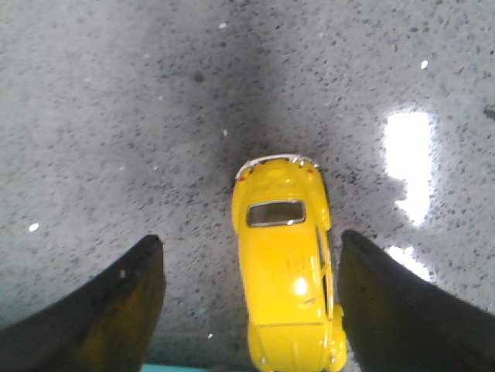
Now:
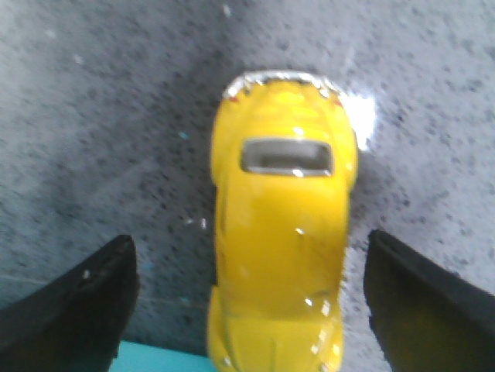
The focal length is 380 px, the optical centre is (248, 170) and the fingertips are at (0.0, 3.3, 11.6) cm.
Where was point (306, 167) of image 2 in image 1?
[289, 218]
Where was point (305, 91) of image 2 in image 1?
[287, 166]
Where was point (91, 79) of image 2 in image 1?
[149, 191]
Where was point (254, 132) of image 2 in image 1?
[254, 200]
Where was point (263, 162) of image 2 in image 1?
[261, 219]
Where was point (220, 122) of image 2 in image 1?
[235, 196]
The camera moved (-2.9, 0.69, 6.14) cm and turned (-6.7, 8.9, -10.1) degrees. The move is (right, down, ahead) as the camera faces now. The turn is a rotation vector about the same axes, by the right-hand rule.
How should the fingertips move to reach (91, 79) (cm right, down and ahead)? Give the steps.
Match in image 1: (149, 191)
Lens distortion: small
With the camera's turn undone = (149, 191) rotated by (6.7, -8.9, 10.1) degrees = (84, 122)
Parallax in y = 122 − 79 = 43 px
Pixels from centre = 122 − 170 = -48 px
Depth = (focal length × move down − pixels from centre × move ahead) ÷ parallax = (380 × 0.69 − (-48) × 6.14) ÷ 43 = (262.2 − (-294.72)) ÷ 43 = 556.92 ÷ 43 = 13.0 cm
Right of the camera = (x − centre x) × depth ÷ focal length = (91 − 248) × 13.0 ÷ 380 = -5.4 cm
Down from the camera = (y − centre y) × depth ÷ focal length = (79 − 170) × 13.0 ÷ 380 = -3.1 cm
From the fingertips = (right, down, depth) − fingertips = (-5.4, -3.1, 13.0) − (0.0, 3.3, 11.6) = (-5.4, -6.4, 1.4) cm
Between the fingers? no
